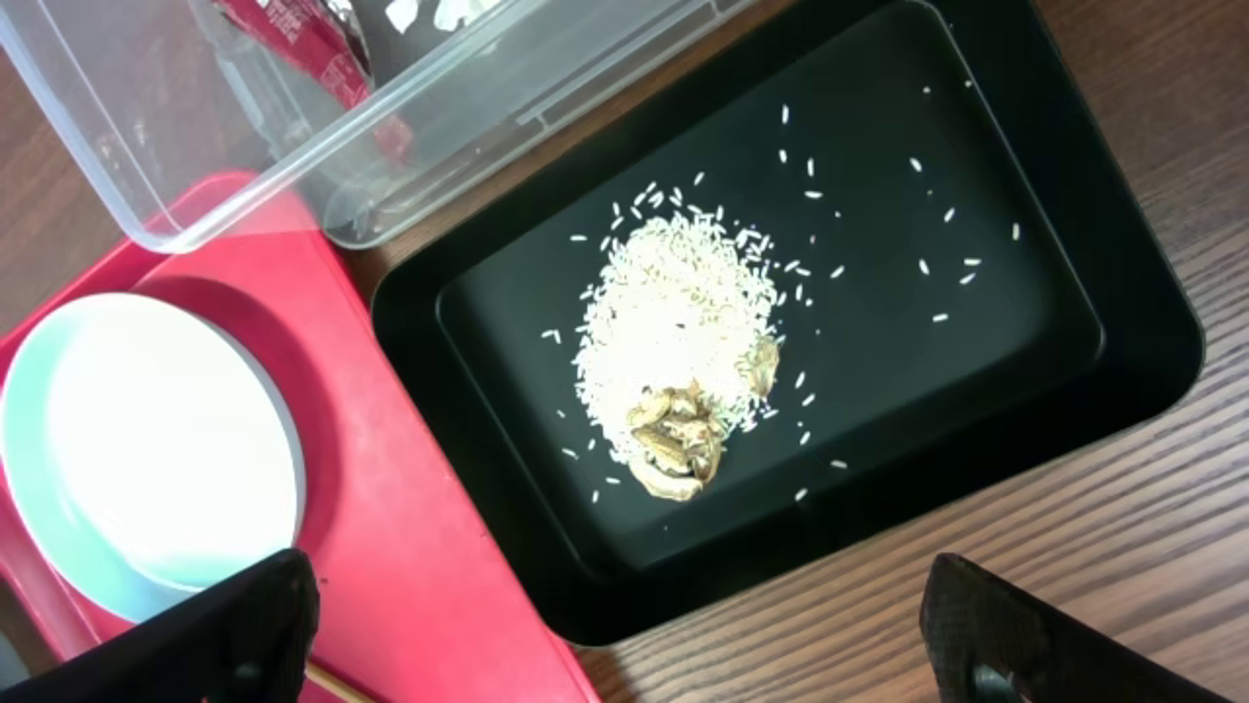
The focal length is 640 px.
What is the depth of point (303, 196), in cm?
22.7
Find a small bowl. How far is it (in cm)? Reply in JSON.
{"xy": [153, 457], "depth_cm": 34.8}
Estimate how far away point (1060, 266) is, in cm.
24.7
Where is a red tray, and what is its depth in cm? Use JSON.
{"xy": [432, 635], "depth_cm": 33.4}
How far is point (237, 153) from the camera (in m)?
0.273
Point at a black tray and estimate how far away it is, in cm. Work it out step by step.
Position in the image: (961, 399)
Opposite edges: (462, 478), (1102, 143)
Size in pixels = sqrt((1102 - 462)^2 + (478 - 143)^2) = 722 px
True size: about 27.3 cm
Depth = focal length * true size / size in pixels = 640 * 27.3 / 722 = 24.2 cm
